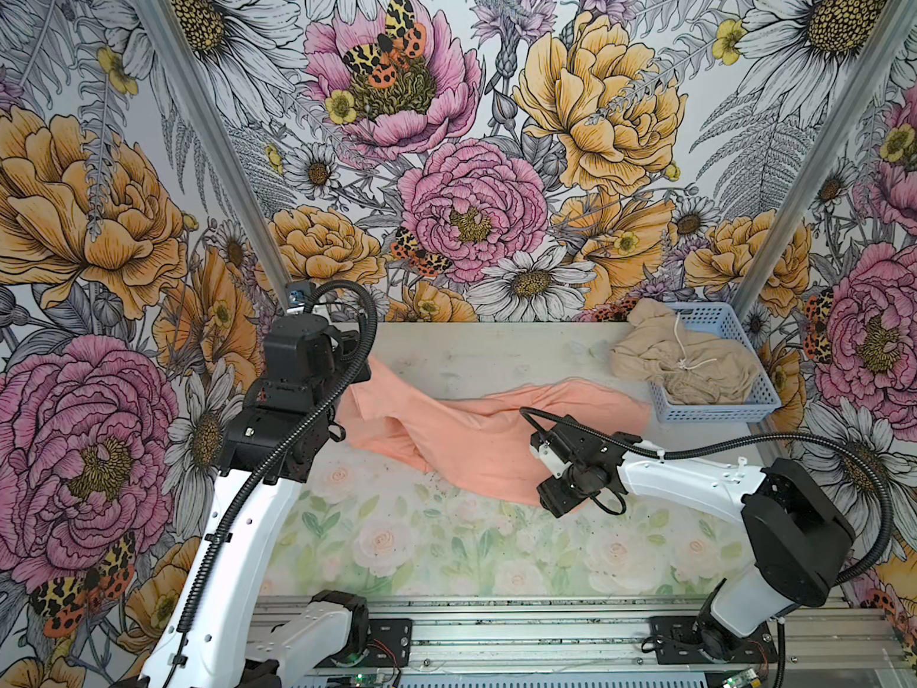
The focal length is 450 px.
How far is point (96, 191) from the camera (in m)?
0.628
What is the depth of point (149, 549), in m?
0.725
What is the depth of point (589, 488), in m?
0.729
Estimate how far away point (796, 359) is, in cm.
101.2
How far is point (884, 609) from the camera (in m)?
0.786
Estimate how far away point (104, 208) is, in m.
0.639
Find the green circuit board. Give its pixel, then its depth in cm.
(356, 680), 72.0 cm
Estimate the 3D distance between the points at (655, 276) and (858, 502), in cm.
64.4
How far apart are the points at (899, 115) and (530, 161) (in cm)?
63.2
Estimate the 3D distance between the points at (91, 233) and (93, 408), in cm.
24.3
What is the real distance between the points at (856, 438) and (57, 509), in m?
1.272
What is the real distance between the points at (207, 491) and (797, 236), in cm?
134.9
